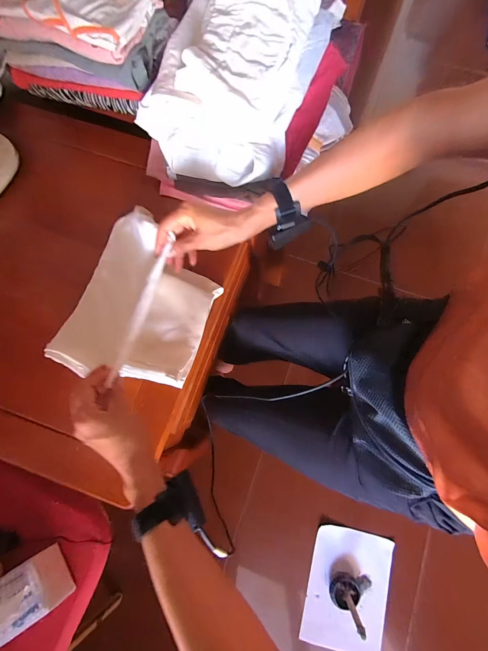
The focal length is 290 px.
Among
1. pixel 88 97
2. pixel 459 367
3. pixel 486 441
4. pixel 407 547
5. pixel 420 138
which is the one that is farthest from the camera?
pixel 407 547

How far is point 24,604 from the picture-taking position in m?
0.470

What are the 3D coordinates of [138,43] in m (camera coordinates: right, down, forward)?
(-0.165, -0.443, 0.483)

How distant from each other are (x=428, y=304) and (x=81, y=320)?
59.2 cm

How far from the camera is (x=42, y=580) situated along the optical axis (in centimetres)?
47.9

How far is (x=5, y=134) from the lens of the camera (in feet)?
2.007

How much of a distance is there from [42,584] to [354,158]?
0.799 meters

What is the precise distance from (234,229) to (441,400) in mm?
321

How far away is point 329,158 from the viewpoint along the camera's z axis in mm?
371

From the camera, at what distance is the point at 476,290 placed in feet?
0.821

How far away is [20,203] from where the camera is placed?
1.909 ft

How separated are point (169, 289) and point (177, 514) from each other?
1.074ft

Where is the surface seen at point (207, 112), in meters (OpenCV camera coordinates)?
(-0.050, -0.305, 0.431)

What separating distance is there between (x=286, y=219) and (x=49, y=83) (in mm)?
523

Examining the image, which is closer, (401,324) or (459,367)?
(459,367)

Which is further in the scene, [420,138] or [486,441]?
[420,138]

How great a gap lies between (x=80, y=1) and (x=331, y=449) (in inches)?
31.46

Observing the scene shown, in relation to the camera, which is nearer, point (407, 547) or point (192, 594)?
point (192, 594)

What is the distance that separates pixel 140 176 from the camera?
600mm

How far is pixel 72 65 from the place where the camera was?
50.8 centimetres

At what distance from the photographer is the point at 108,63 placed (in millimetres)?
480

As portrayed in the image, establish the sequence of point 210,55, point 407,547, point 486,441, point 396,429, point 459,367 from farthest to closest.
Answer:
point 407,547, point 210,55, point 396,429, point 459,367, point 486,441

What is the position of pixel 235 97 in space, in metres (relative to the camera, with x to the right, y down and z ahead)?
(-0.009, -0.309, 0.408)
